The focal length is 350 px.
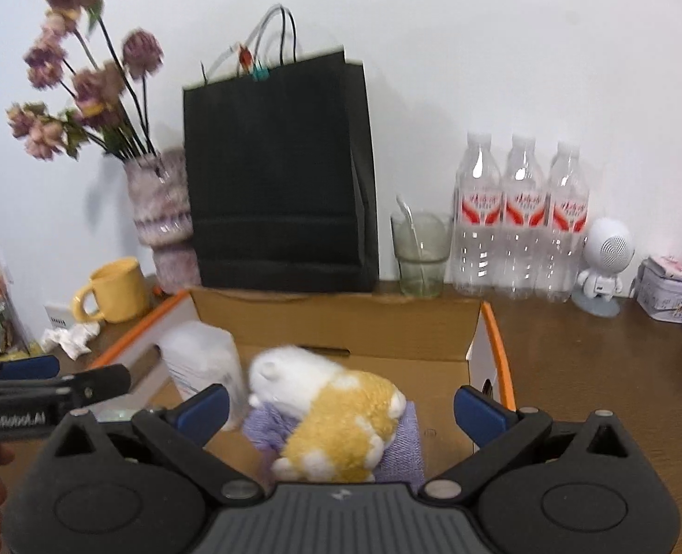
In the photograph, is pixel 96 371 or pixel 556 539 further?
pixel 96 371

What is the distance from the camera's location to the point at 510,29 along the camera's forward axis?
0.346m

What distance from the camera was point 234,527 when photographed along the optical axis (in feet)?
0.137

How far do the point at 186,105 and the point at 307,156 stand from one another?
0.208 metres

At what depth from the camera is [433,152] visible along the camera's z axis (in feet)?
1.507

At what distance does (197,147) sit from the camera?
43.4 centimetres

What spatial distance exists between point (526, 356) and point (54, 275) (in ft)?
4.191

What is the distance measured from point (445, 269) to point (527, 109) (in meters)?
0.265

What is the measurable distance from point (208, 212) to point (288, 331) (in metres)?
0.224

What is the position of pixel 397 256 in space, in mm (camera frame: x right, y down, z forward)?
(78, -28, 480)

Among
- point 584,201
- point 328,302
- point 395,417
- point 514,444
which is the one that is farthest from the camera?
point 584,201

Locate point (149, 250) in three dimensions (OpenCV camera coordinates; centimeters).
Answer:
(-41.9, -6.4, 67.6)

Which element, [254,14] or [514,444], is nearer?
[514,444]

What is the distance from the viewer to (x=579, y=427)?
7.0 cm

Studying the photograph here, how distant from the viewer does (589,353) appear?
1.055 ft

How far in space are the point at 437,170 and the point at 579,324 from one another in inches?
11.49

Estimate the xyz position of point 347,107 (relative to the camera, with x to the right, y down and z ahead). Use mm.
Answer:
(7, -188, 352)

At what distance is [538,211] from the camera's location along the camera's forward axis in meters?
0.395

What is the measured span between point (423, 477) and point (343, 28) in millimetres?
549

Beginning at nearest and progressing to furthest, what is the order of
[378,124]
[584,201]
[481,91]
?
[584,201]
[481,91]
[378,124]

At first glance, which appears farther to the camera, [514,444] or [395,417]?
[395,417]

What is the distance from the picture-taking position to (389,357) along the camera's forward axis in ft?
1.154

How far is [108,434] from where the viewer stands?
0.221 feet
